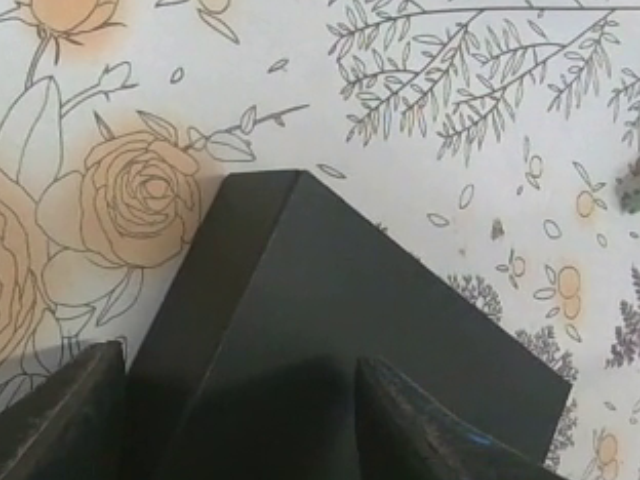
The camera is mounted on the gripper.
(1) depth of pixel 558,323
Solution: Maybe 24.2 cm.
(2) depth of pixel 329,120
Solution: Maybe 18.3 cm.
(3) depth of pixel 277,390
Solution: Maybe 14.3 cm.
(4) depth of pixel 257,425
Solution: Maybe 14.1 cm.
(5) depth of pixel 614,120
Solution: Maybe 25.6 cm.
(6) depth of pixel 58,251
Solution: Maybe 14.2 cm.
